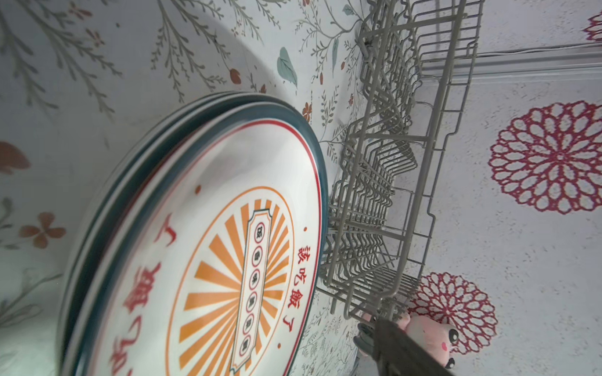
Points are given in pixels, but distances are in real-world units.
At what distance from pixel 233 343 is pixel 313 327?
0.644ft

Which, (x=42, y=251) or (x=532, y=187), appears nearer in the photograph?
(x=42, y=251)

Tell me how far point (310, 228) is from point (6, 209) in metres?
0.164

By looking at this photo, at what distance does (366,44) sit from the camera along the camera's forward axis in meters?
0.275

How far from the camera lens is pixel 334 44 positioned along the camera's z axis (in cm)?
22.3

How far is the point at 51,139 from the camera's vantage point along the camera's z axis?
2.76 inches

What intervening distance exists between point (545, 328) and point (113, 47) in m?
0.775

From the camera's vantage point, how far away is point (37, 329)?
7.3cm

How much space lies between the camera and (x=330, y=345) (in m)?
0.385

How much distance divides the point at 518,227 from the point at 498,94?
0.272 meters

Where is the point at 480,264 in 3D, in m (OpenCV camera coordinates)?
(0.386, 0.158, 0.606)

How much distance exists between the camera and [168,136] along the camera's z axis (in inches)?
2.92

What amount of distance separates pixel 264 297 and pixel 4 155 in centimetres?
14.2

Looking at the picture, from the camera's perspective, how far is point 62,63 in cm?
7.0

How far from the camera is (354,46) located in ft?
0.836

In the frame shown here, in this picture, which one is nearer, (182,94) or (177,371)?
(177,371)

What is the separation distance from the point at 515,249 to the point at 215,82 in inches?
27.02

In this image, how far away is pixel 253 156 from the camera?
0.117 metres

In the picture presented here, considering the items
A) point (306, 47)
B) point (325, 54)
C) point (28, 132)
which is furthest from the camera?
point (325, 54)

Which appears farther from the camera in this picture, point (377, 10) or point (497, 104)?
point (497, 104)

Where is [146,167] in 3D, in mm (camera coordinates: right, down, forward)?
(-47, -6, 68)

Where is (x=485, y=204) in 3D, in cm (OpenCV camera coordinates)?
(40.0, 3.5, 61.7)

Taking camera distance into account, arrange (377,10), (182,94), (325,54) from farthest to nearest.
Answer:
(377,10) → (325,54) → (182,94)
